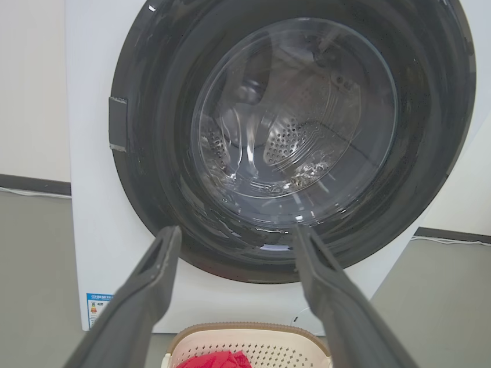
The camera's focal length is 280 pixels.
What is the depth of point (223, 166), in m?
0.428
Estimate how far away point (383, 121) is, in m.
0.403
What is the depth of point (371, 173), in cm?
44.0
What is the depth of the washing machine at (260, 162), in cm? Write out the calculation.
Actual size: about 54.8 cm
Opposite edges: (71, 162), (459, 162)
Apparent size = 459 - 71 = 388 px
Depth = focal length * actual size / apparent size = 280 * 54.8 / 388 = 39.5 cm
